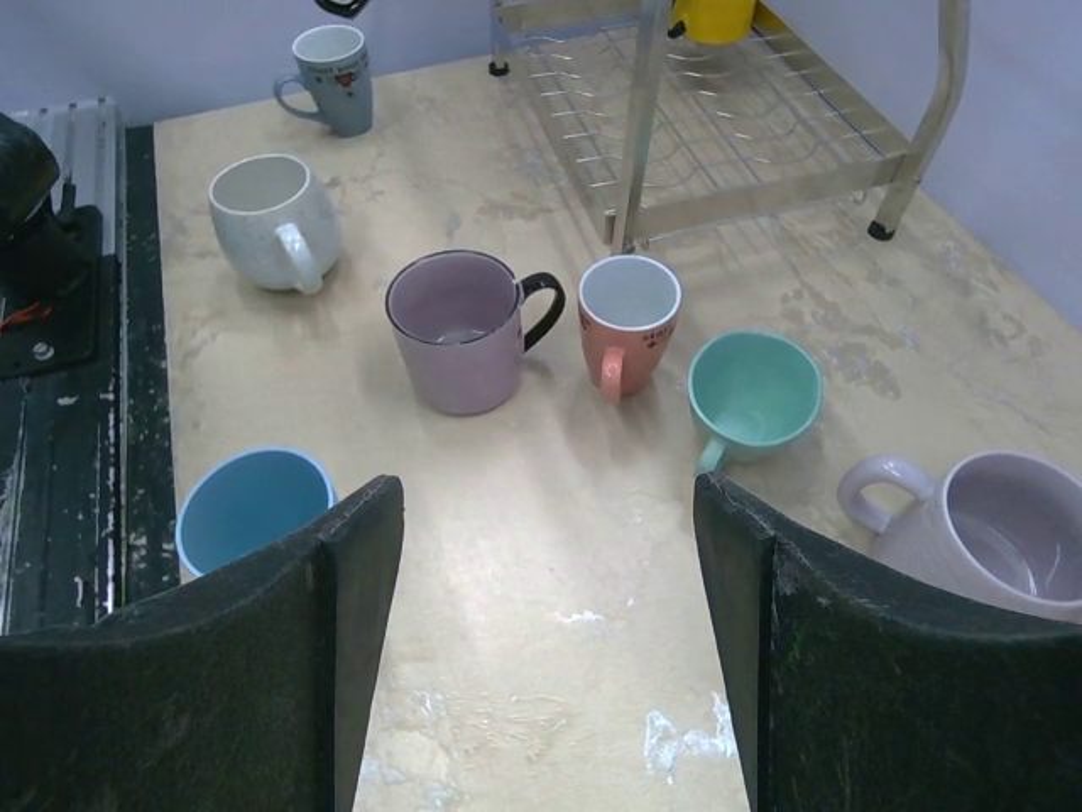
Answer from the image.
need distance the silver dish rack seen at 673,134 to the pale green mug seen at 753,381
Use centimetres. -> 35.4 centimetres.
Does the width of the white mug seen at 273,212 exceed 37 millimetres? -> Yes.
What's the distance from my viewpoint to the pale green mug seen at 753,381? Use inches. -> 18.5 inches.
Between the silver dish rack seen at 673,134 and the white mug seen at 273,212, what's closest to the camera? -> The white mug.
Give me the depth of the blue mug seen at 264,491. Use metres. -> 0.371 metres.
